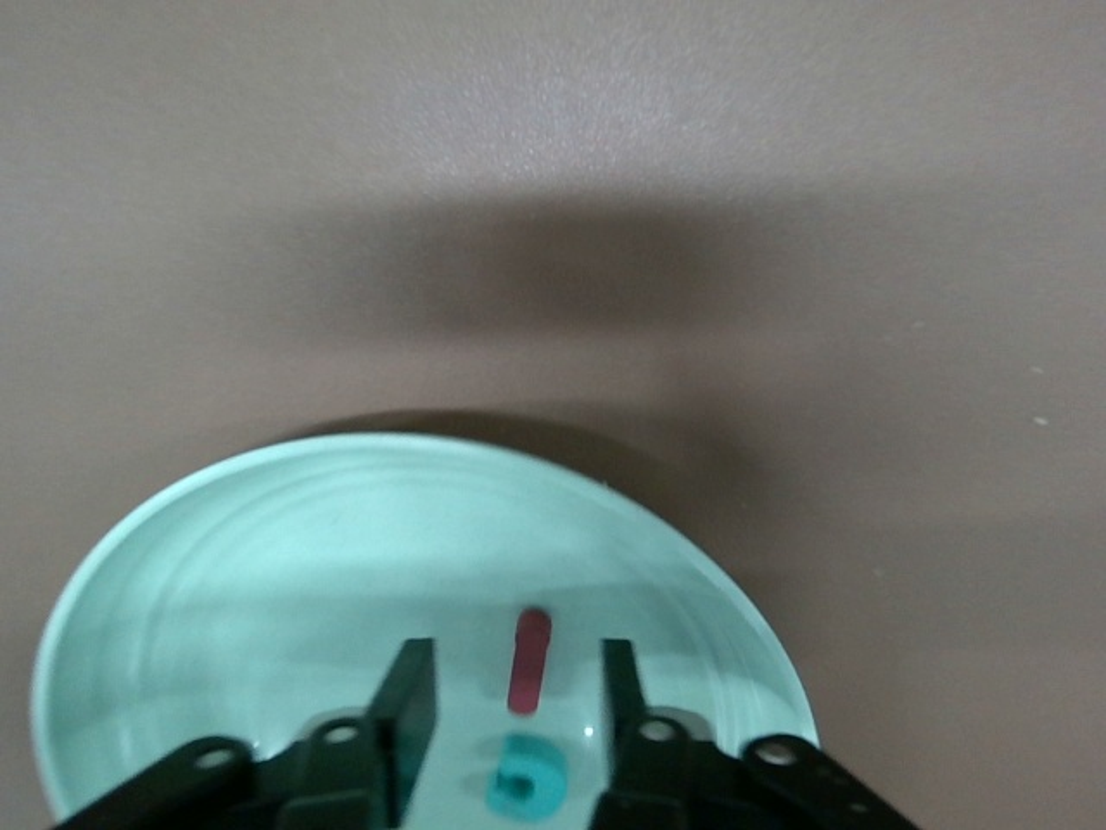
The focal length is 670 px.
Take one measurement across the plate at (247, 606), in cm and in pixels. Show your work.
Real size ≈ 16.7 cm
Edges: (45, 632), (771, 632)
Apparent size = 771 - 45 = 726 px
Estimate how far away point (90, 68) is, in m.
0.141
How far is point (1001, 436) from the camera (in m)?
0.156
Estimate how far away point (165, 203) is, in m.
0.149
